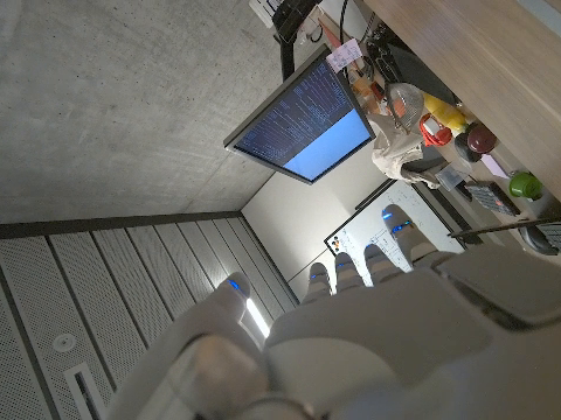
(1) Which is at less depth: the point at [369, 222] or the point at [101, 386]?
Solution: Looks like the point at [101, 386].
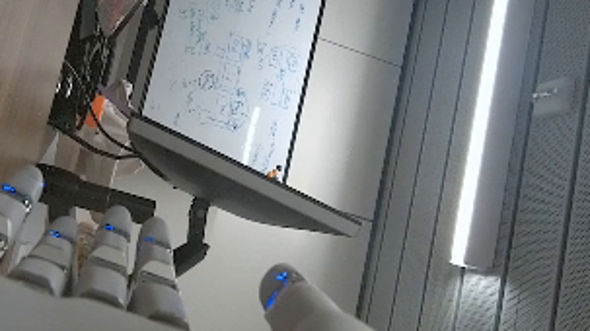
(2) Which is at less depth: the point at [439, 183] or the point at [557, 328]?
Solution: Looks like the point at [557, 328].
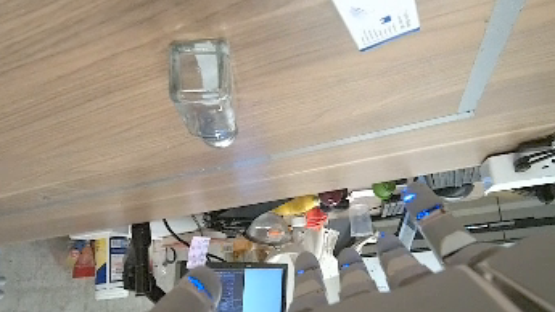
(3) Which is at less depth: the point at [544, 190] or the point at [308, 142]?
Solution: Looks like the point at [308, 142].
